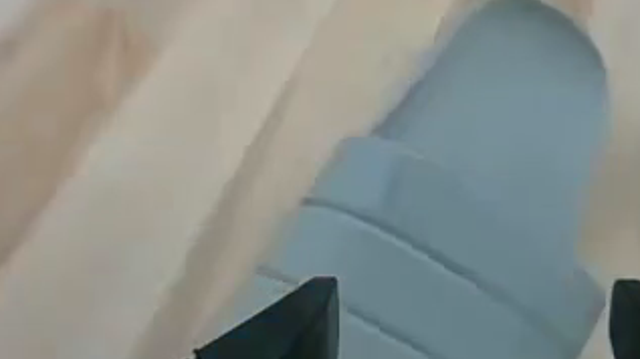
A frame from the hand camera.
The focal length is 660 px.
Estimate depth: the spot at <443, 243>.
6.8 in
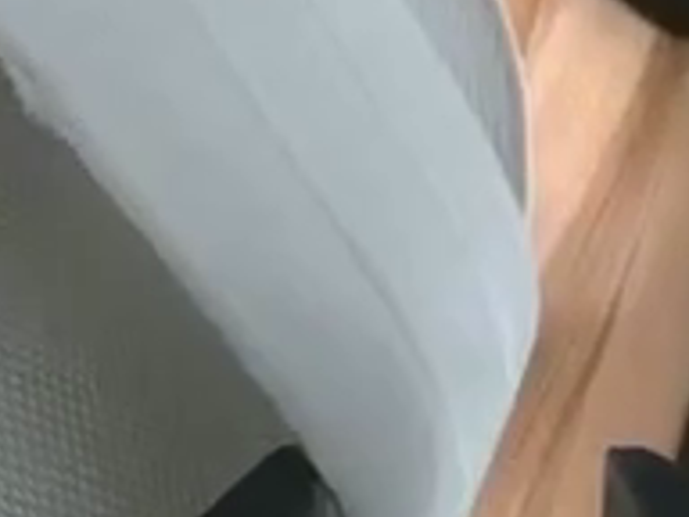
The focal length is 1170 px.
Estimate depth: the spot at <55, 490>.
5.2 in
